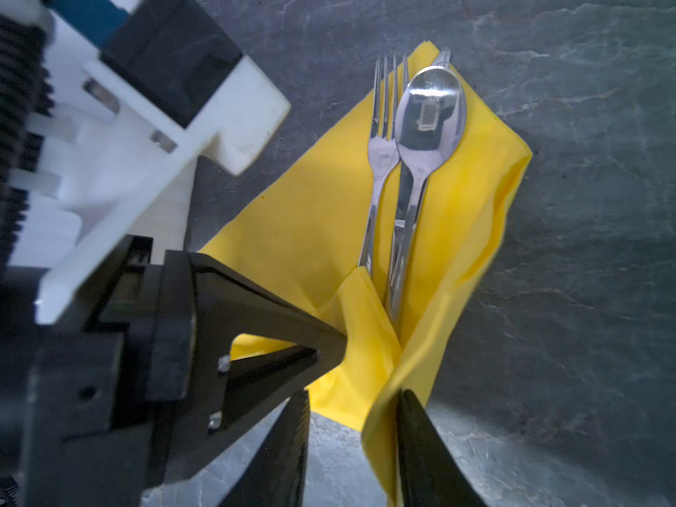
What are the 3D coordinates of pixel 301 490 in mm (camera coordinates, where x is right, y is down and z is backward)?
(-11, 67, -89)

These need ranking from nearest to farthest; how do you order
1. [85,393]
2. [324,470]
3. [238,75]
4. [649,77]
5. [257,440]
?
[85,393] → [238,75] → [649,77] → [324,470] → [257,440]

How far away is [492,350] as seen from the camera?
0.423 ft

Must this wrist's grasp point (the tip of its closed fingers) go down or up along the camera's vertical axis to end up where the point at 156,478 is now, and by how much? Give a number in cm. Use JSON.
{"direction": "down", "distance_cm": 2.2}

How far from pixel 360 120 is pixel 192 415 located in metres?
0.156

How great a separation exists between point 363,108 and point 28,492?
7.18 inches

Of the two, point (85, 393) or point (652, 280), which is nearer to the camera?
point (85, 393)

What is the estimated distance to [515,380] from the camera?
0.124 m

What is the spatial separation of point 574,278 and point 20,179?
0.634 feet

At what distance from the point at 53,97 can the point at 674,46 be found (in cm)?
22.5

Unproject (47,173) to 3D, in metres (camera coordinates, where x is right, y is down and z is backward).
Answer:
(-0.082, -0.021, -0.084)

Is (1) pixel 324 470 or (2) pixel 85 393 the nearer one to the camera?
(2) pixel 85 393

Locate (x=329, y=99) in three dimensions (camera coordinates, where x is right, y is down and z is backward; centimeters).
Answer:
(-0.5, -9.3, -18.1)

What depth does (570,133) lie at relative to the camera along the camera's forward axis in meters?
0.123

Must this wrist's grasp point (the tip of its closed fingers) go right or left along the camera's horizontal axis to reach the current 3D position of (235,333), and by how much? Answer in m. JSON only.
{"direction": "left", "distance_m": 0.040}

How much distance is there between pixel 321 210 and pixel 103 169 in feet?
0.342

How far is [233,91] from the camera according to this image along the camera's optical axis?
0.296 ft

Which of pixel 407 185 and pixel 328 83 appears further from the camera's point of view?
pixel 328 83

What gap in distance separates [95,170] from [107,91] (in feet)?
0.072

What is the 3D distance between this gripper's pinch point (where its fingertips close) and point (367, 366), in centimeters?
4.9

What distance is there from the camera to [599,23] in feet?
0.399

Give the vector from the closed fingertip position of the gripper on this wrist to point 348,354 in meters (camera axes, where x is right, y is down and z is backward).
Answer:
(0.002, 0.001, -0.053)

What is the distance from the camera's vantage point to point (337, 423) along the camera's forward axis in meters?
0.157

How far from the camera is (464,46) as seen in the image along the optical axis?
147mm

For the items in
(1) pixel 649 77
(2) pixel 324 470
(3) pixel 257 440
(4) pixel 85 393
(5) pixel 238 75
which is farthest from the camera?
(3) pixel 257 440

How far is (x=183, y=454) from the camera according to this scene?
103 mm

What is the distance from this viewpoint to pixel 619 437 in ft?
0.353
